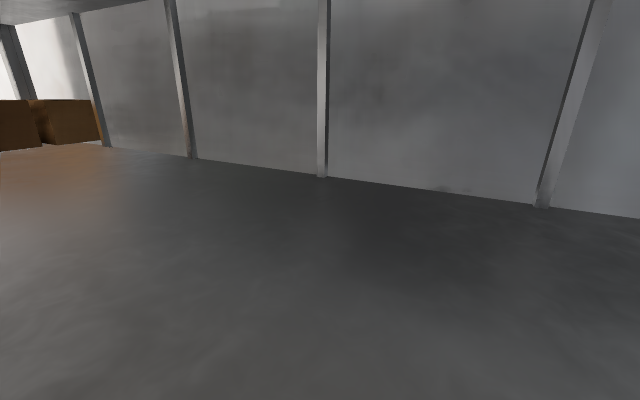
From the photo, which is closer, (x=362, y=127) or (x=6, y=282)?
(x=6, y=282)

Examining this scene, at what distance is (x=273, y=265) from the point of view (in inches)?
19.40

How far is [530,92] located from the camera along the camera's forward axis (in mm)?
871

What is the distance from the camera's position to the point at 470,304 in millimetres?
405

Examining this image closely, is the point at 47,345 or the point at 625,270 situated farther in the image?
the point at 625,270

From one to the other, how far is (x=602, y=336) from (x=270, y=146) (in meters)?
1.230

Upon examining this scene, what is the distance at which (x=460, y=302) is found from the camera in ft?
1.342

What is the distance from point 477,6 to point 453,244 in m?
0.766

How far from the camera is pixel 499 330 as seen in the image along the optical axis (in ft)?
1.184

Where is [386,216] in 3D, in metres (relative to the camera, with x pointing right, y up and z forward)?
(0.163, -0.040, 0.696)

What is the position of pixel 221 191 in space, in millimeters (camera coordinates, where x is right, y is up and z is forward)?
(-298, 26, 861)

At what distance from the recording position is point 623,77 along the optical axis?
776mm

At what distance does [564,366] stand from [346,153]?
0.970 meters

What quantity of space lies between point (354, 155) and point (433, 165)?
0.310m

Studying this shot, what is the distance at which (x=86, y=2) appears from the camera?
1.176 meters

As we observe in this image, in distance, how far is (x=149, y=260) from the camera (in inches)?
19.83

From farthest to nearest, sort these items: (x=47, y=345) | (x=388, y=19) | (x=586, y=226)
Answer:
(x=388, y=19), (x=586, y=226), (x=47, y=345)

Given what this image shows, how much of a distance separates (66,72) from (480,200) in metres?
2.510

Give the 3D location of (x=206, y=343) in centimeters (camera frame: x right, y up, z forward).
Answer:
(-13.5, -17.1, 33.8)

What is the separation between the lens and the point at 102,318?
14.71 inches

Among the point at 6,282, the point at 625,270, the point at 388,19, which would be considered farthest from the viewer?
the point at 388,19

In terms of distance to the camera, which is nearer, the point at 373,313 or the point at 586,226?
the point at 373,313

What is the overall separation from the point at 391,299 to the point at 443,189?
2.528 ft
